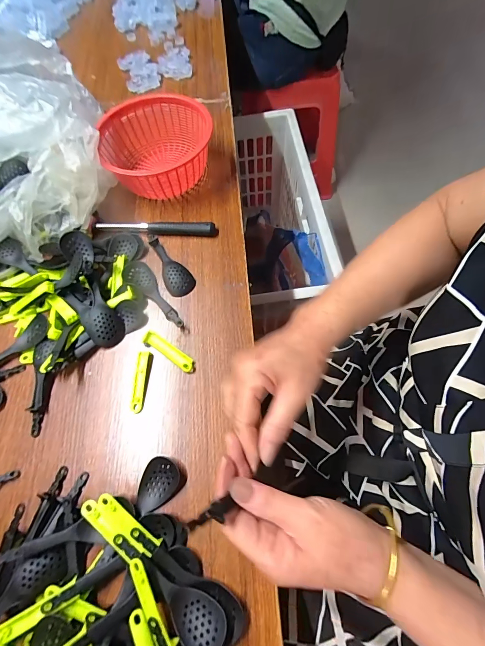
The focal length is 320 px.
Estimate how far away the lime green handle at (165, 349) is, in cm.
40.6
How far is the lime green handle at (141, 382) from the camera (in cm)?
39.5
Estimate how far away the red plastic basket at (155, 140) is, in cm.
50.7
